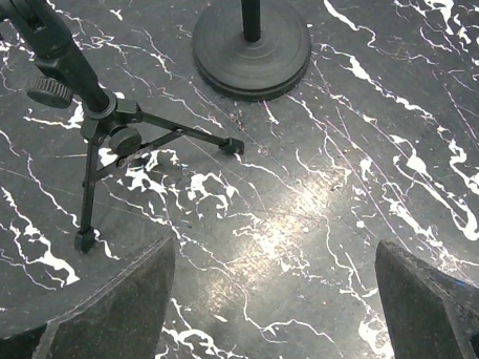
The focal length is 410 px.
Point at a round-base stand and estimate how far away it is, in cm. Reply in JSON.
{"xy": [241, 69], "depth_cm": 37.6}
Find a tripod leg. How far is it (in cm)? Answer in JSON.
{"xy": [85, 237], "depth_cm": 33.0}
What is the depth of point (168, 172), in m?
0.365
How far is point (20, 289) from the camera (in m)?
0.332
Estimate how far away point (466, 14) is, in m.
0.431
